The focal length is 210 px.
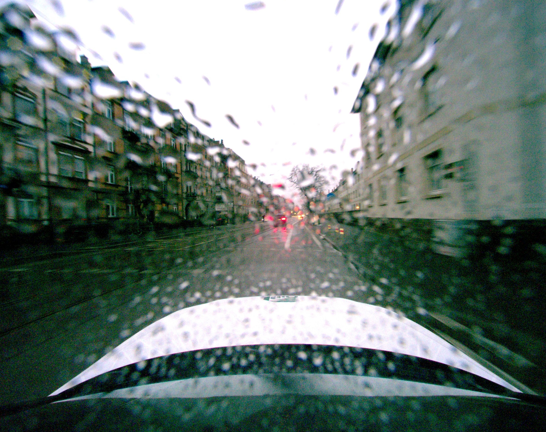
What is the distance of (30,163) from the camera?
678 inches

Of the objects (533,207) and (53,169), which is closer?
(533,207)

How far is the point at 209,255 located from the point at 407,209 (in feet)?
30.3

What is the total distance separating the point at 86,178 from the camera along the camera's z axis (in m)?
20.9

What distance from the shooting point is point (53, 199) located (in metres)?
18.2

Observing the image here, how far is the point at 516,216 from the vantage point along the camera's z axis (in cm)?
528

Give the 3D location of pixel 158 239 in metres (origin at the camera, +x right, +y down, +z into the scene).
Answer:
(-12.68, 2.53, 23.71)

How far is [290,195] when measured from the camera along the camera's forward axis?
33829 mm

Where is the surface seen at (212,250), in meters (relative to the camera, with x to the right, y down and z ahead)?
(-2.79, 1.59, 9.81)

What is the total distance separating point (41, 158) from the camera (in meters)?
17.7

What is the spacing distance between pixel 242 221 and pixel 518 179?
151 feet

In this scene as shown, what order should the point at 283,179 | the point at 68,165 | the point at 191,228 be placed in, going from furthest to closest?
the point at 283,179
the point at 191,228
the point at 68,165

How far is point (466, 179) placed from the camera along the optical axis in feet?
19.1

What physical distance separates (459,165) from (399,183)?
5.25 metres

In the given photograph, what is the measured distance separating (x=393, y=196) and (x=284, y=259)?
777 centimetres

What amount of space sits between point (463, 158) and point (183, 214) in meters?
37.0

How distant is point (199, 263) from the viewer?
700cm

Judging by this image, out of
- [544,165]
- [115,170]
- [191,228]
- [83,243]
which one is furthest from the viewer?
[191,228]

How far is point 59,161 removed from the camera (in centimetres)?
1887

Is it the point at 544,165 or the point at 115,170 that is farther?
the point at 115,170

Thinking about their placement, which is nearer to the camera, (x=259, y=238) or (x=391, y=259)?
(x=391, y=259)

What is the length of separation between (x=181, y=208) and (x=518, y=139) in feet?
125

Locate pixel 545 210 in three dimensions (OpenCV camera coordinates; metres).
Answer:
(6.75, -0.13, 5.05)
